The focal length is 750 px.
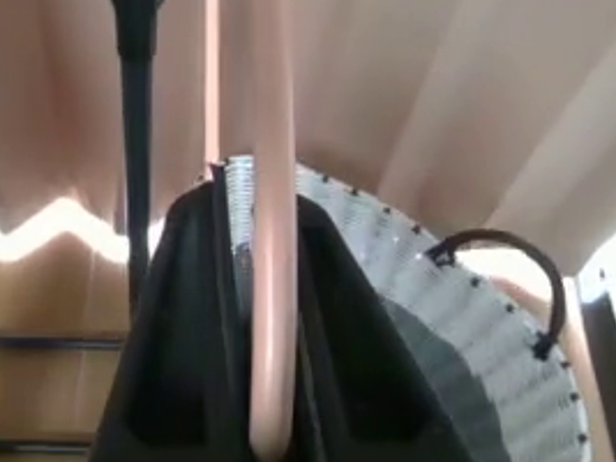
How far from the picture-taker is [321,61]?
0.93 metres

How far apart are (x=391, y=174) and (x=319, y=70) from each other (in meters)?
0.22

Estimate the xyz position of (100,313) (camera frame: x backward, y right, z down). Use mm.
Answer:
(-1072, -305, 121)

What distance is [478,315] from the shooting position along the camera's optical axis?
2.627 feet

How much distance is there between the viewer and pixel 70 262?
43.10 inches

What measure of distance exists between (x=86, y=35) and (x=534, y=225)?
69.6 cm

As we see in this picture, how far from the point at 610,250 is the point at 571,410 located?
0.54m

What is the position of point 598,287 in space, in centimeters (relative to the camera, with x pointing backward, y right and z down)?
(-121.7, 43.3, 8.7)

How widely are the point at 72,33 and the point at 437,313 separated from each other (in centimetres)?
52.2

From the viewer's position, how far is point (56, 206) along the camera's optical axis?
1.12 meters

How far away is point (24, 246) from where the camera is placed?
1.09 m

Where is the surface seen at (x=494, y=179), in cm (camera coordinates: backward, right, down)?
(-108.6, 25.0, -7.0)

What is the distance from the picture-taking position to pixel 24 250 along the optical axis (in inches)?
42.81

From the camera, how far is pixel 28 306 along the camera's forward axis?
105.5cm

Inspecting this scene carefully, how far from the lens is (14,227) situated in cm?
109.8

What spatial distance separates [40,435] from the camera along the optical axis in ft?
3.20
